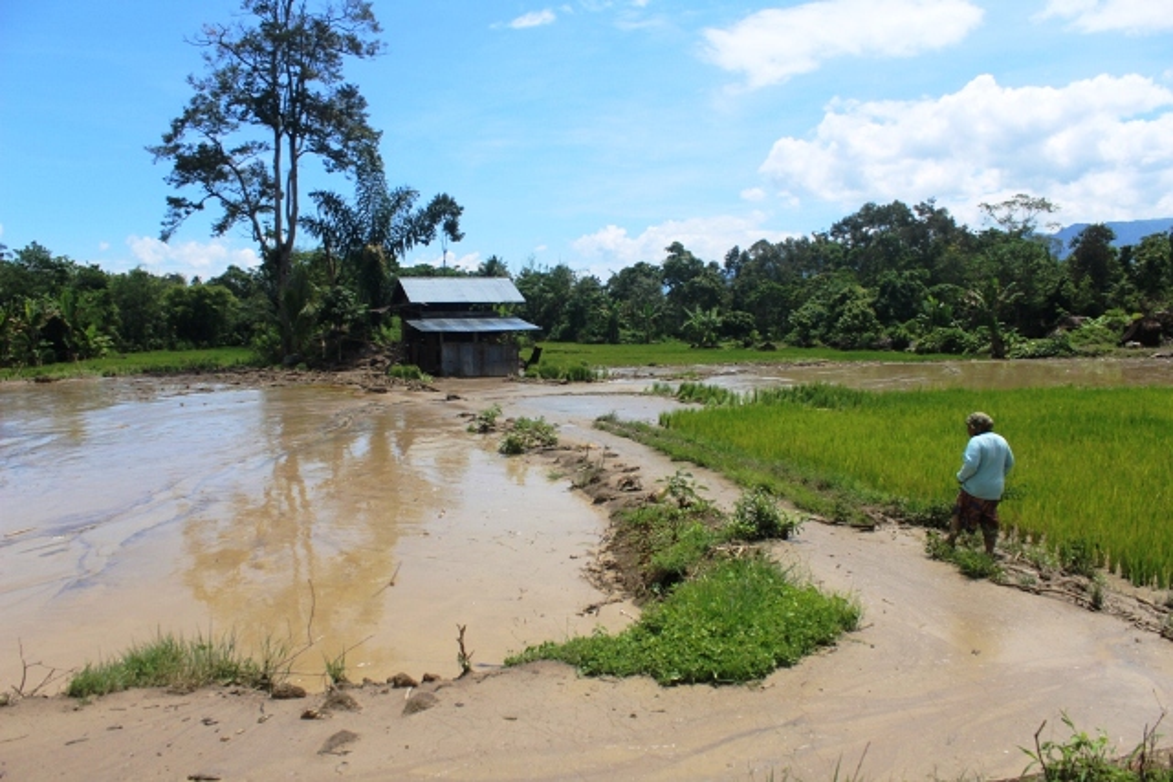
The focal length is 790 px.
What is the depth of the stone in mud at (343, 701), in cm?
407.8
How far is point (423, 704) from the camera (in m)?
4.059
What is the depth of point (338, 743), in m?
3.666
